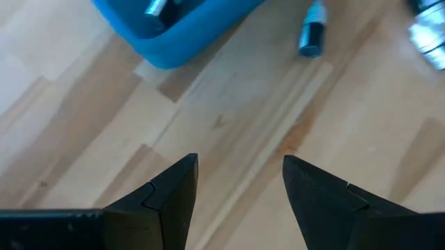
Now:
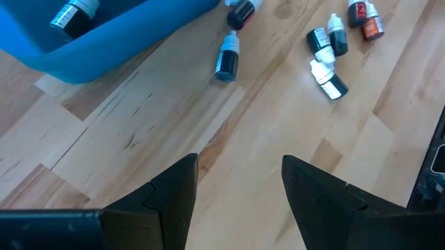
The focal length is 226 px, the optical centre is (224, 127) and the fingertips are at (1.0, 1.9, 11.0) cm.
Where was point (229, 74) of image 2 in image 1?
[316, 48]
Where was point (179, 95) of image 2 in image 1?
[263, 74]
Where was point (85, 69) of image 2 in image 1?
[175, 55]
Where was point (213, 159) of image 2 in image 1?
[300, 138]
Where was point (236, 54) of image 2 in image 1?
[322, 25]
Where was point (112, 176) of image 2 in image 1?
[204, 155]
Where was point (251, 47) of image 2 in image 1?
[339, 14]
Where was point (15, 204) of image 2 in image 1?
[126, 179]
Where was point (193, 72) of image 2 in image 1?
[276, 50]
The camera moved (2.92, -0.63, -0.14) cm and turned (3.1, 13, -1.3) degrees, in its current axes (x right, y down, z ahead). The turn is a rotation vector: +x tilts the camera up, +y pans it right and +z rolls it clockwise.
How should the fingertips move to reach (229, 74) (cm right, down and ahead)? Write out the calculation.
Match in image 1: (316, 48)
Lens distortion: small
With the camera's turn undone = (316, 48) rotated by (-3.1, -13, 1.3) degrees = (261, 67)
Parallax in x = 261 - 229 = 32 px
Pixels from centre = 261 - 224 = 37 px
Depth = (focal length * move right - pixels from centre * move ahead) / parallax = (226 * 2.92 - 37 * (-0.14)) / 32 = (659.92 - (-5.18)) / 32 = 665.1 / 32 = 20.8 cm
Right of the camera = (x - centre x) * depth / focal length = (229 - 224) * 20.8 / 226 = 0.5 cm
Down from the camera = (y - centre y) * depth / focal length = (74 - 127) * 20.8 / 226 = -4.9 cm
Offset = (right, down, depth) - fingertips = (0.5, -4.9, 20.8) - (1.0, 1.9, 11.0) = (-0.5, -6.8, 9.8) cm
If I closed now, would that point be between the fingertips? no
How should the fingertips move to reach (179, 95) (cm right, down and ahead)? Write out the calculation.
Match in image 1: (263, 74)
Lens distortion: small
With the camera's turn undone = (263, 74) rotated by (-3.1, -13, 1.3) degrees = (212, 88)
Parallax in x = 212 - 179 = 33 px
Pixels from centre = 212 - 224 = -12 px
Depth = (focal length * move right - pixels from centre * move ahead) / parallax = (226 * 2.92 - (-12) * (-0.14)) / 33 = (659.92 - 1.68) / 33 = 658.24 / 33 = 19.9 cm
Right of the camera = (x - centre x) * depth / focal length = (179 - 224) * 19.9 / 226 = -4.0 cm
Down from the camera = (y - centre y) * depth / focal length = (95 - 127) * 19.9 / 226 = -2.8 cm
Offset = (right, down, depth) - fingertips = (-4.0, -2.8, 19.9) - (1.0, 1.9, 11.0) = (-5.0, -4.7, 8.9) cm
If I closed now, would that point be between the fingertips? no
